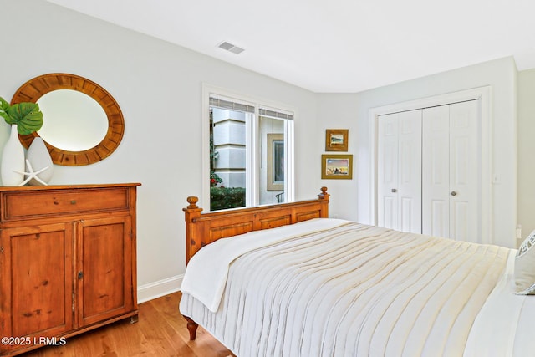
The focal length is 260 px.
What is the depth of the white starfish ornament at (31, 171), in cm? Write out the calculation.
Opposite edges: (13, 170), (45, 170)
Physical size: about 21.9 cm
Size in the image = 45 - 13 = 32 px
Distance from the camera = focal length * physical size / size in the image = 260 * 21.9 / 32 = 177.9 cm
